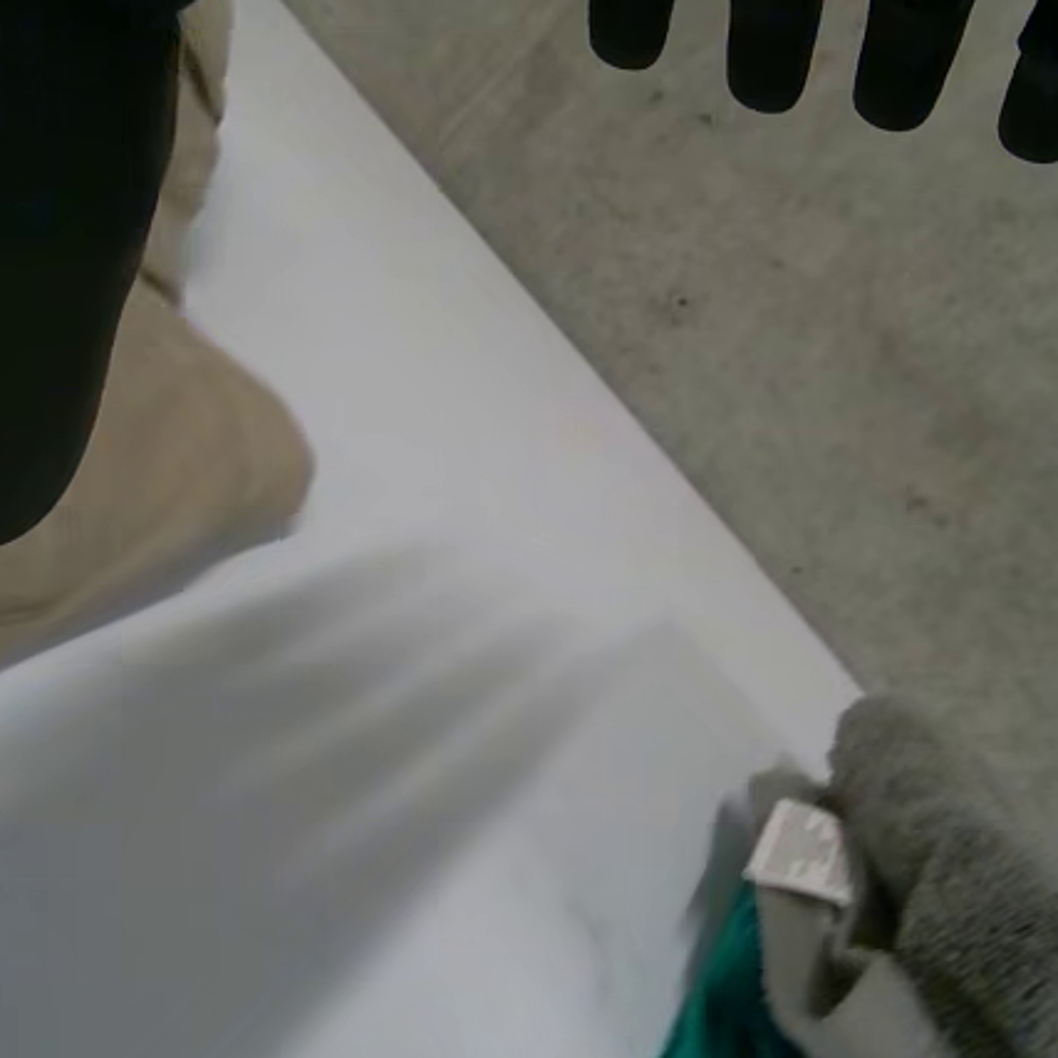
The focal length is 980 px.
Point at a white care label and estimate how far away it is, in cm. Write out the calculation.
Position in the image: (799, 856)
Edge pixels: (758, 837), (846, 860)
Apparent size = sqrt((846 - 758)^2 + (860 - 837)^2) = 91 px
Physical size: about 2.8 cm
Distance from the camera = focal length * physical size / apparent size = 980 * 2.8 / 91 = 30.2 cm
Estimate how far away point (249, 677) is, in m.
0.262
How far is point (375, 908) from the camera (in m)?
0.241
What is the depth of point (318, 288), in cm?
44.5
